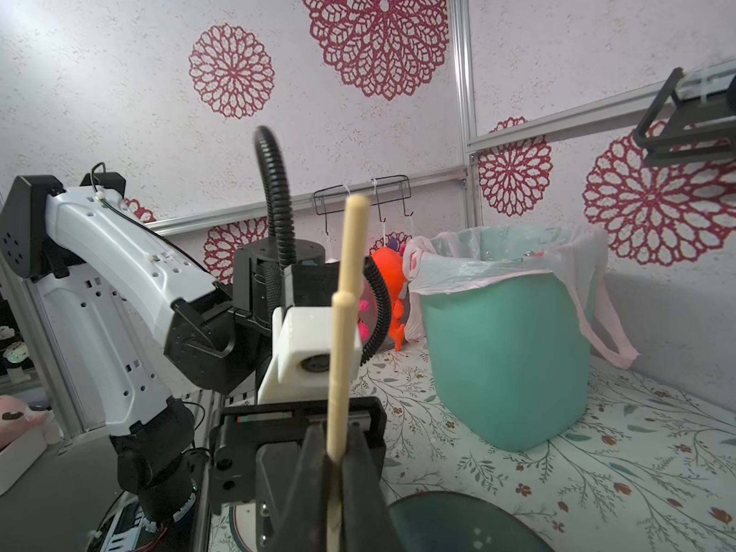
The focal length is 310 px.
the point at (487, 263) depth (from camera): 382 millimeters.
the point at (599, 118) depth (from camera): 559 millimeters.
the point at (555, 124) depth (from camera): 628 millimeters.
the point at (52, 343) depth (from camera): 559 millimeters.
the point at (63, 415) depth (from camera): 578 millimeters.
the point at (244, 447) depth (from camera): 147 millimeters.
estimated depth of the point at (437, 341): 500 millimeters.
